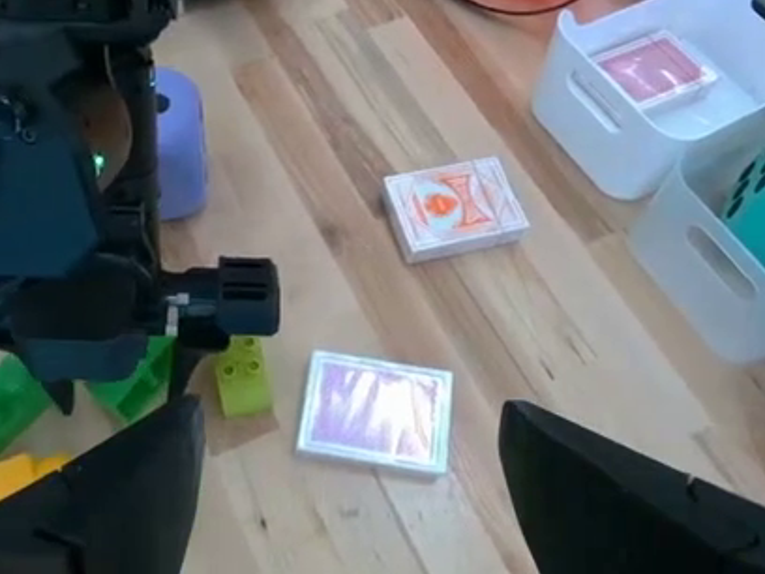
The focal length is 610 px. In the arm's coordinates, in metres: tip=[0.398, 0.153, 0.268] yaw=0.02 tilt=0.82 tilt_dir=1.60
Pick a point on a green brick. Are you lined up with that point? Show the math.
Green brick: at (128, 396)
Spot straight below the gripper: (317, 559)
Gap right in the image ≈ -0.116 m
Gap up in the image ≈ 0.093 m
Image right, in the arm's axes = (cos(yaw), sin(yaw)) = (cos(0.02), sin(0.02)) = (1.000, 0.020)
Image up, in the arm's axes = (-sin(yaw), cos(yaw)) = (-0.020, 1.000)
Move = gap right × image right + gap up × image up = -0.116 × (1.000, 0.020) + 0.093 × (-0.020, 1.000) = (-0.118, 0.091) m
Target = tip + move = (0.398, 0.153) + (-0.118, 0.091) = (0.280, 0.244) m
Length of the move = √((-0.118)² + 0.091²) = 0.149 m
Lined up (within 0.02 m)? 0.149 ≥ 0.02, so no
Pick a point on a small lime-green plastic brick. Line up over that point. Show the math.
Small lime-green plastic brick: at (244, 387)
Spot straight below the gripper: (317, 559)
Gap right in the image ≈ -0.045 m
Gap up in the image ≈ 0.101 m
Image right, in the arm's axes = (cos(yaw), sin(yaw)) = (cos(0.02), sin(0.02)) = (1.000, 0.020)
Image up, in the arm's axes = (-sin(yaw), cos(yaw)) = (-0.020, 1.000)
Move = gap right × image right + gap up × image up = -0.045 × (1.000, 0.020) + 0.101 × (-0.020, 1.000) = (-0.047, 0.100) m
Target = tip + move = (0.398, 0.153) + (-0.047, 0.100) = (0.351, 0.253) m
Length of the move = √((-0.047)² + 0.100²) = 0.110 m
Lined up to begin with (within 0.02 m)? 0.110 ≥ 0.02, so no
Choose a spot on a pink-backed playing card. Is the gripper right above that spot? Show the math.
Pink-backed playing card: at (377, 402)
Spot straight below the gripper: (317, 559)
Gap right in the image ≈ 0.039 m
Gap up in the image ≈ 0.091 m
Image right, in the arm's axes = (cos(yaw), sin(yaw)) = (cos(0.02), sin(0.02)) = (1.000, 0.020)
Image up, in the arm's axes = (-sin(yaw), cos(yaw)) = (-0.020, 1.000)
Move = gap right × image right + gap up × image up = 0.039 × (1.000, 0.020) + 0.091 × (-0.020, 1.000) = (0.037, 0.092) m
Target = tip + move = (0.398, 0.153) + (0.037, 0.092) = (0.435, 0.245) m
Length of the move = √(0.037² + 0.092²) = 0.099 m
Lined up (within 0.02 m)? 0.099 ≥ 0.02, so no
